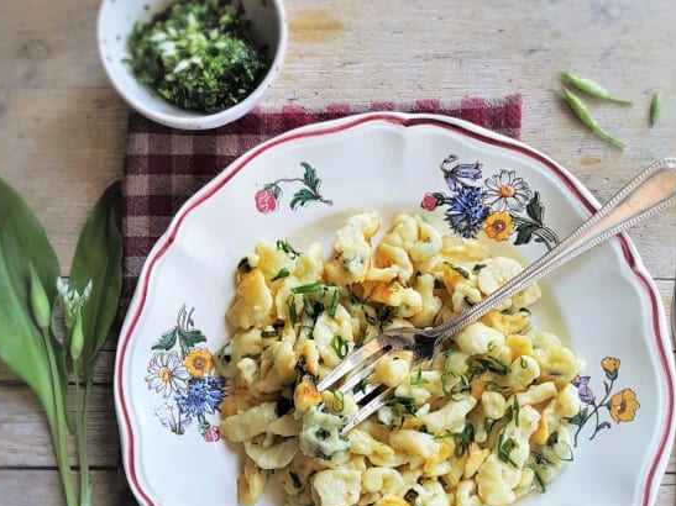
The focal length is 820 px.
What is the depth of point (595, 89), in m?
0.419
